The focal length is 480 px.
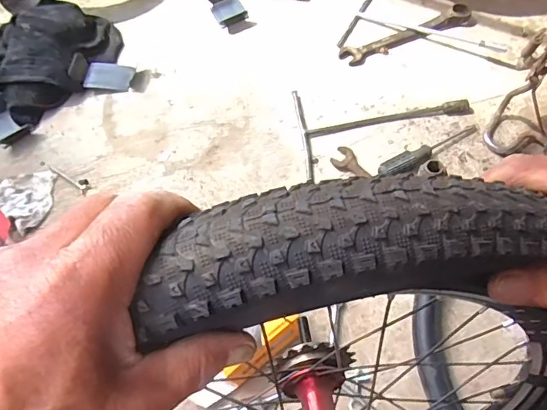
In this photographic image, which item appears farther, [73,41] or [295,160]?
[73,41]

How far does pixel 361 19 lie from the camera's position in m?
0.920

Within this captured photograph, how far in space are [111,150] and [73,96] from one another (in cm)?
16.0

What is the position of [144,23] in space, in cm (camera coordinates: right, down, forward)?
(-26.1, -37.5, 102.6)

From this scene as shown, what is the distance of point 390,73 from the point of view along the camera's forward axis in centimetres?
84.3

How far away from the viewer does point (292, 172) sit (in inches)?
29.89

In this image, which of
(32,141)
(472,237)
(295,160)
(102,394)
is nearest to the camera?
(102,394)

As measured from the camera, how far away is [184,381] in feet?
0.681

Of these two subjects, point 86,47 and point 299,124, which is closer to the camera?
point 299,124

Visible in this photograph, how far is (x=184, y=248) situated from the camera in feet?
0.666

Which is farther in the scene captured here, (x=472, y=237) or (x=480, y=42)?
(x=480, y=42)

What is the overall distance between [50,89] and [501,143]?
79.9cm

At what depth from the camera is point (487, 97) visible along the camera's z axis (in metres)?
0.810

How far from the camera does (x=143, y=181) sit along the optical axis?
0.816 meters

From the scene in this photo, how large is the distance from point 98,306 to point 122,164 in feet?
2.271

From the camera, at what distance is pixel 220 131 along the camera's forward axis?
2.744 feet

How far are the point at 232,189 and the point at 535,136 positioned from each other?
506 millimetres

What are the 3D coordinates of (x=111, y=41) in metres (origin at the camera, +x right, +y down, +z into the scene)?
(-0.316, -0.326, 0.994)

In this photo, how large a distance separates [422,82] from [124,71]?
0.563 meters

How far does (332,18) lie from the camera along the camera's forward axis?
3.047ft

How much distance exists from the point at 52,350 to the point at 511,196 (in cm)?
19.9

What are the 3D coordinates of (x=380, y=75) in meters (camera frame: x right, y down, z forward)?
(0.192, -0.231, 0.841)

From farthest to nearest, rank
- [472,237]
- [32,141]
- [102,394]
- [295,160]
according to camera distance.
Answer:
[32,141], [295,160], [472,237], [102,394]
